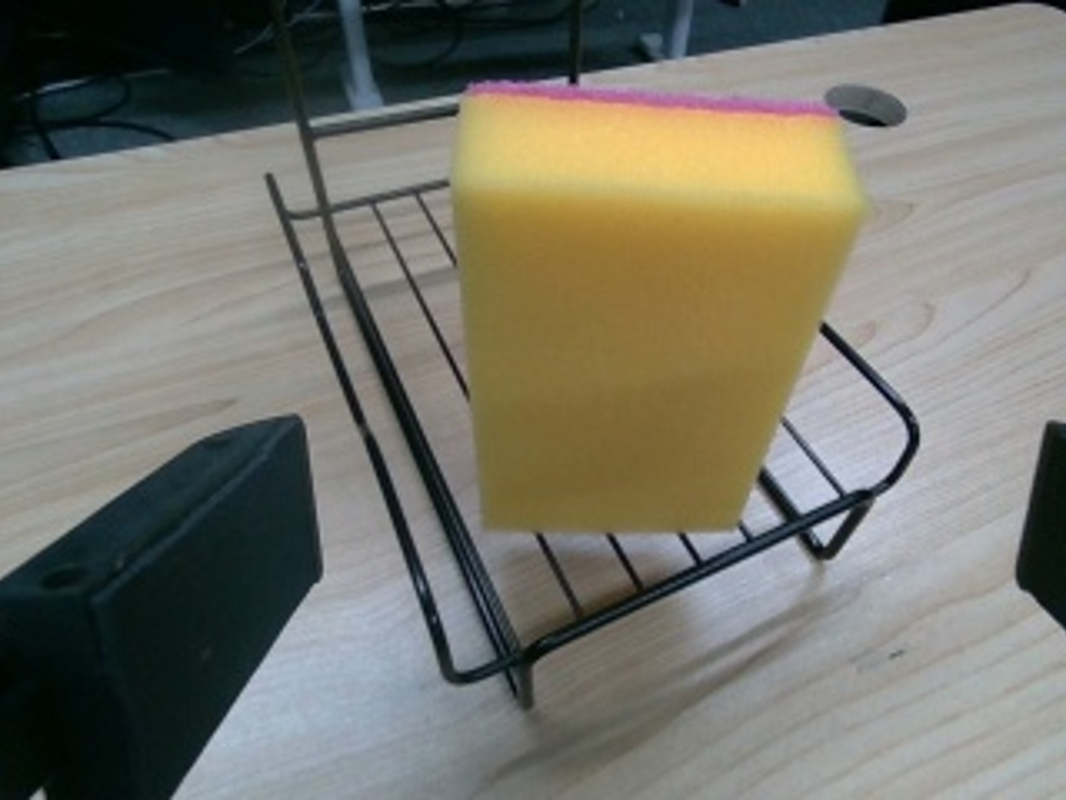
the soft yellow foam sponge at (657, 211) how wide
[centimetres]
6.7 cm
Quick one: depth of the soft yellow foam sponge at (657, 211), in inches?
4.7 in
